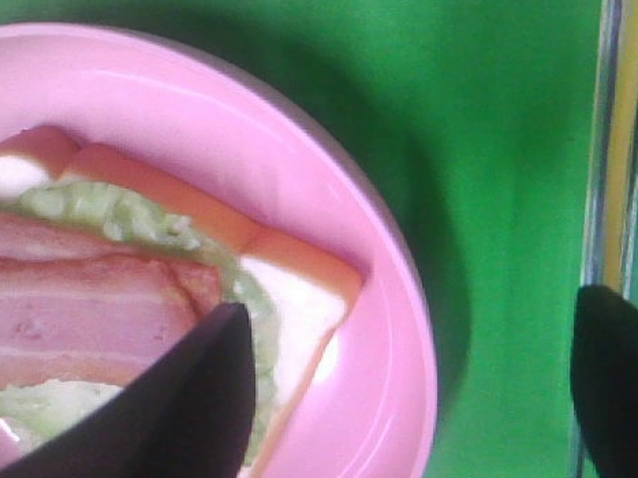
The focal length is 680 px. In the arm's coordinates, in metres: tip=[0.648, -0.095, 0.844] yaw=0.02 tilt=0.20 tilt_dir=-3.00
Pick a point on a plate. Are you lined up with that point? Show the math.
Plate: at (186, 112)
Spot straight below the gripper: (458, 137)
Offset right in the image ≈ -0.088 m
Offset up in the image ≈ 0.006 m
Image right, in the arm's axes = (cos(yaw), sin(yaw)) = (cos(0.02), sin(0.02)) = (1.000, 0.020)
Image up, in the arm's axes = (-sin(yaw), cos(yaw)) = (-0.020, 1.000)
Move = offset right × image right + offset up × image up = -0.088 × (1.000, 0.020) + 0.006 × (-0.020, 1.000) = (-0.088, 0.004) m
New position = tip + move = (0.648, -0.095) + (-0.088, 0.004) = (0.560, -0.091) m
Length of the move = √((-0.088)² + 0.004²) = 0.088 m
Lined up (within 0.02 m)? 0.088 ≥ 0.02, so no
